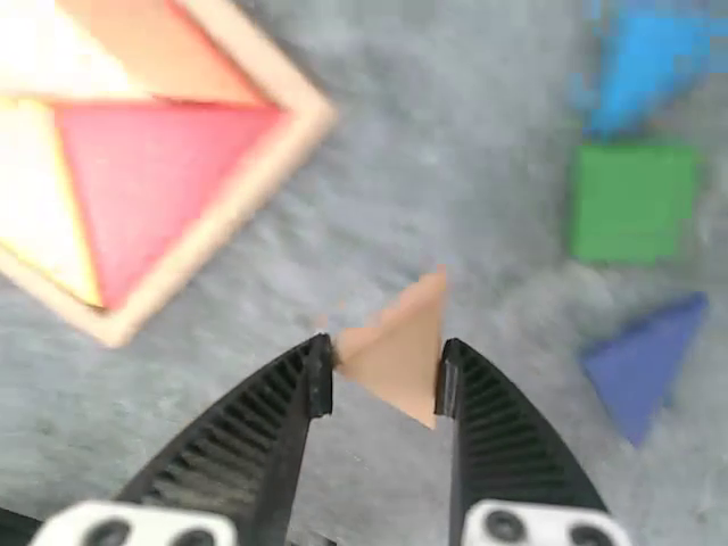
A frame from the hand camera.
In reality, the green square is 37 mm wide.
Comparing how far the small peach triangle seen at (398, 342) and the green square are from the camera, the nearer is the small peach triangle.
The distance from the camera to the dark-blue triangle seen at (643, 358) is 191 mm.
Looking through the camera, the light-blue triangle seen at (643, 63) is about 148 mm away.
